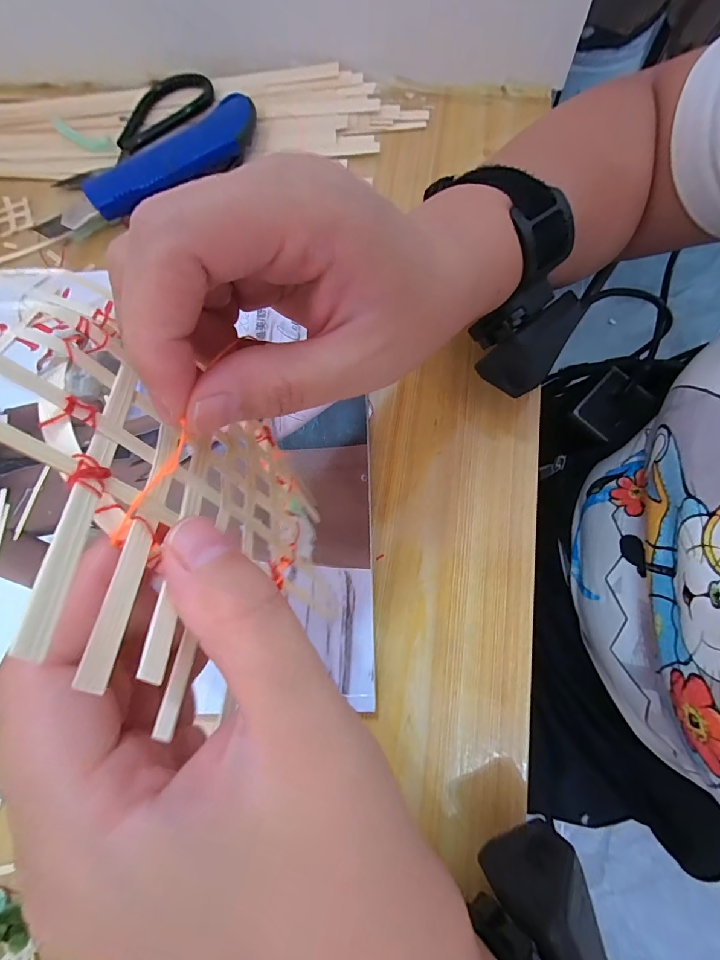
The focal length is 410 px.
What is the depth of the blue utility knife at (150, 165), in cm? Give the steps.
Edge pixels: (41, 235), (256, 110)
Physical size parallel to the image plane ≈ 18.6 cm
Size in pixels = √((256 − 41)² + (235 − 110)²) = 249 px
Distance = focal length × physical size / size in pixels = 410 × 18.6 / 249 = 30.6 cm
